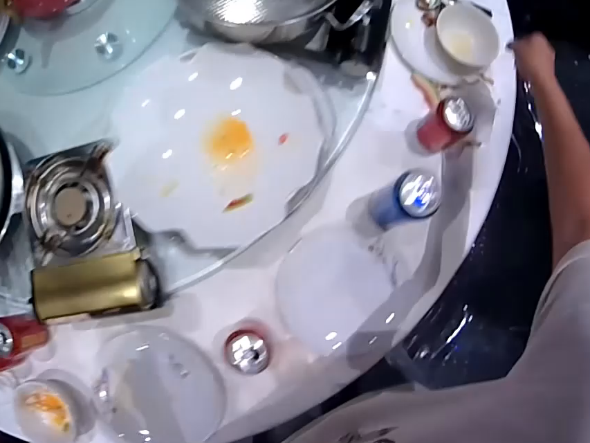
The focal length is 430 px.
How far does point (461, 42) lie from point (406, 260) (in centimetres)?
39.5

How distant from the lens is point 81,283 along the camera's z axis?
1.732 ft

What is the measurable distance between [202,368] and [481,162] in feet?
1.86

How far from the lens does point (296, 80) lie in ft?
1.80

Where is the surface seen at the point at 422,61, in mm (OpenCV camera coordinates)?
(229, -278, 689)

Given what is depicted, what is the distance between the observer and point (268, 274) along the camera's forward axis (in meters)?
0.65

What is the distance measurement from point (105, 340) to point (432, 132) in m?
0.63

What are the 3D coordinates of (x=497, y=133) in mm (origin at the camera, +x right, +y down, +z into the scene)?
(362, -146, 686)

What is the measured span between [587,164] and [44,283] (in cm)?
69.7

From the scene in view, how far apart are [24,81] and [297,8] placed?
535 millimetres

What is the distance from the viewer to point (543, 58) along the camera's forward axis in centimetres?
47.1

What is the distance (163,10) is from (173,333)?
0.56 metres

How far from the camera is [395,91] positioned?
27.07 inches

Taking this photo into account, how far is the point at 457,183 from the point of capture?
0.68 m

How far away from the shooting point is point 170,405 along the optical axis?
607mm

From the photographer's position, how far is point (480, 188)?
2.232 ft

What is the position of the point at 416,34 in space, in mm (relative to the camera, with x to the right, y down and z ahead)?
(222, -332, 691)

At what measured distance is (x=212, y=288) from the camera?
644mm
